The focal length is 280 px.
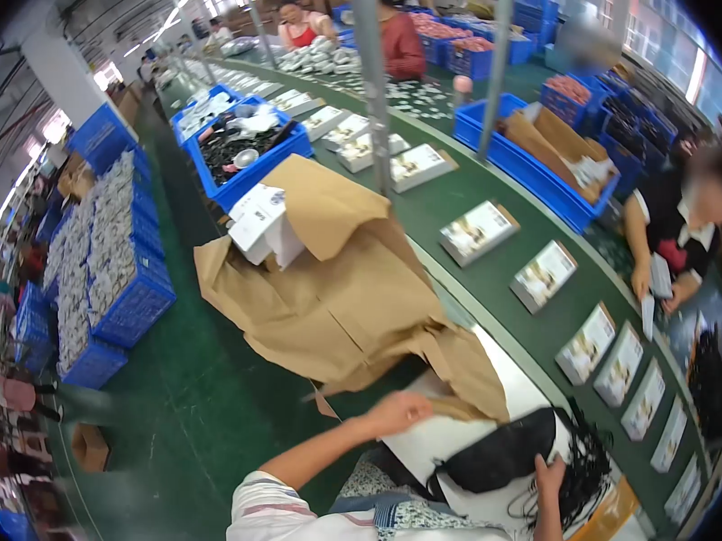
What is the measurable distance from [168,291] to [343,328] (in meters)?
1.93

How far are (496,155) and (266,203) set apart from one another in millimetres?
763

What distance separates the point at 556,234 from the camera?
35.28 inches

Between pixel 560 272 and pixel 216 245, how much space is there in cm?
96.4

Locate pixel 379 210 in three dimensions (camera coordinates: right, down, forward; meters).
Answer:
(0.041, -0.135, 0.616)

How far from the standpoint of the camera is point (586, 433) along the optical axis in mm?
442

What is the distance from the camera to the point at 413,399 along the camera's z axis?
450mm

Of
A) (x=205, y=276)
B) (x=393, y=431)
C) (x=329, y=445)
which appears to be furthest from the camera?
(x=205, y=276)

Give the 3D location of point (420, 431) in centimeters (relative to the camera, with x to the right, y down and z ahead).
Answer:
(13.0, 34.5, 51.5)

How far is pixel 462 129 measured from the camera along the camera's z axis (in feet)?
2.98

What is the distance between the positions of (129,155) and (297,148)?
3843 mm

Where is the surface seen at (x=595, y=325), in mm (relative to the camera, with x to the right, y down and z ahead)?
(623, 139, 529)

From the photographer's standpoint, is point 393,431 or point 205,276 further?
point 205,276

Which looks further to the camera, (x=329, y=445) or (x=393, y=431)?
(x=393, y=431)

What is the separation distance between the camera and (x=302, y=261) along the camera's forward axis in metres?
0.81

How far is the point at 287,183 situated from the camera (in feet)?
2.29

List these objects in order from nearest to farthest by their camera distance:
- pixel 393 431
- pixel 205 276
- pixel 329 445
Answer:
1. pixel 329 445
2. pixel 393 431
3. pixel 205 276

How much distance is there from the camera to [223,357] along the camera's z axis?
5.331ft

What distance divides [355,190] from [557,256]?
22.85 inches

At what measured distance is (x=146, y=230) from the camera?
1995 millimetres

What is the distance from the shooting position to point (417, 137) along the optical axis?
3.368 ft

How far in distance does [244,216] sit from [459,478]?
0.84 meters
